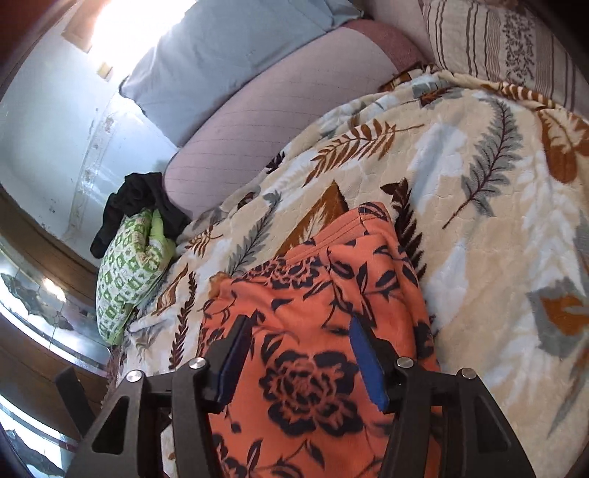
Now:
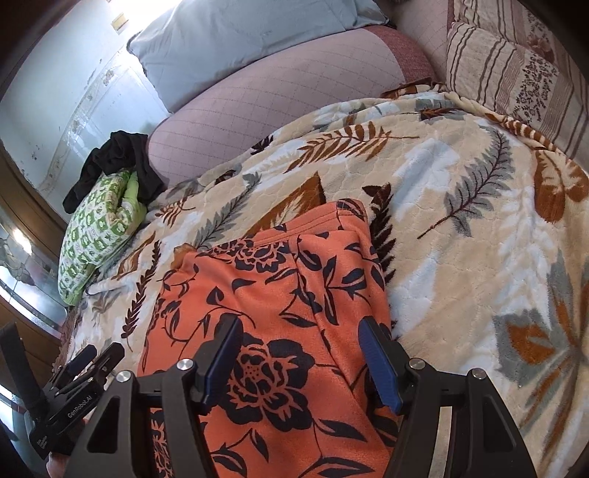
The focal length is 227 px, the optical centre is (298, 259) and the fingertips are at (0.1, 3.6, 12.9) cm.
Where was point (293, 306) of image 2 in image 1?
[333, 318]
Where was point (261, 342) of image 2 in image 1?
[306, 356]
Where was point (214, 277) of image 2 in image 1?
[252, 301]
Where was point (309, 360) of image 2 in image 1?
[354, 367]
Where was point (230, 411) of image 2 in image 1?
[284, 426]
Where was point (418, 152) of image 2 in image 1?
[426, 140]
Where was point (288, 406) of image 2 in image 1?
[340, 414]
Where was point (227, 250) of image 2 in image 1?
[262, 272]
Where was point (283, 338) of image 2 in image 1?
[327, 350]
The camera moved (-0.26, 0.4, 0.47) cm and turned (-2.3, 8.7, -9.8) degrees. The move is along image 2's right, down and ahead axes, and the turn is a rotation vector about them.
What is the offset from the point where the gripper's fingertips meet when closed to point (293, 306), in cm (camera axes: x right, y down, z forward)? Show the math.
Same point in image 1: (333, 318)
Lens distortion: small
With the camera's turn undone = (333, 318) rotated by (2.3, -8.7, 9.8) degrees = (289, 310)
Disparity in x = 289 - 293 = -4 px, too small to triangulate
Estimated depth ≈ 15.0 cm
Right of the camera = (x - centre x) × depth / focal length = (293 - 298) × 15.0 / 227 = -0.3 cm
Down from the camera = (y - centre y) × depth / focal length = (306 - 259) × 15.0 / 227 = 3.1 cm
From the fingertips = (right, down, depth) - fingertips = (-0.3, 3.1, 15.0) - (0.1, 3.6, 12.9) = (-0.4, -0.5, 2.1) cm
Between the fingers? no
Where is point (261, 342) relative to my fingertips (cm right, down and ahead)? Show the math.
Same point in image 1: (306, 356)
Lens distortion: small
With the camera's turn undone = (306, 356) rotated by (2.3, -8.7, 9.8) degrees = (256, 343)
Disparity in x = 256 - 261 = -5 px, too small to triangulate
Estimated depth ≈ 13.5 cm
Right of the camera ≈ -2.4 cm
Down from the camera ≈ 5.2 cm
From the fingertips = (right, down, depth) - fingertips = (-2.4, 5.2, 13.5) - (0.1, 3.6, 12.9) = (-2.5, 1.6, 0.6) cm
Between the fingers? maybe
